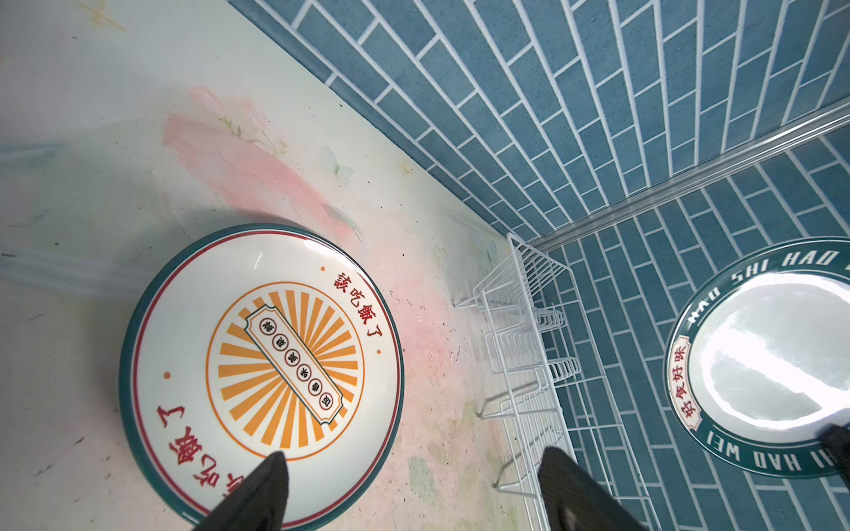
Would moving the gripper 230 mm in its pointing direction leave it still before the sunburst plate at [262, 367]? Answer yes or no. no
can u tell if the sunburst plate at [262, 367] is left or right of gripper left
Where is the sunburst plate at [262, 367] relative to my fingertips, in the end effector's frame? 106 mm left, 54 mm down, 108 mm forward
